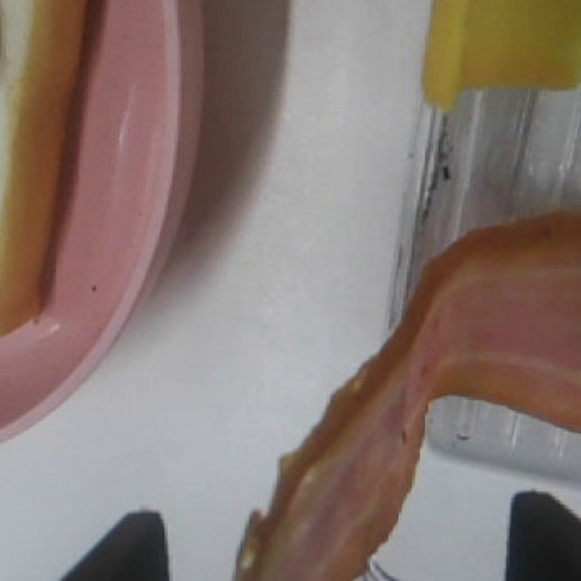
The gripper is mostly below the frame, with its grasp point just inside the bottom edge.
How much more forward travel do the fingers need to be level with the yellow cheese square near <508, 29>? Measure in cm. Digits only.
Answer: 5.0
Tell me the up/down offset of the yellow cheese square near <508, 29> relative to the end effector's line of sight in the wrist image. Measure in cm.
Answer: up by 7.2
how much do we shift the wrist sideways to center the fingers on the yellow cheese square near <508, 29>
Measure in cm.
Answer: right by 3.3
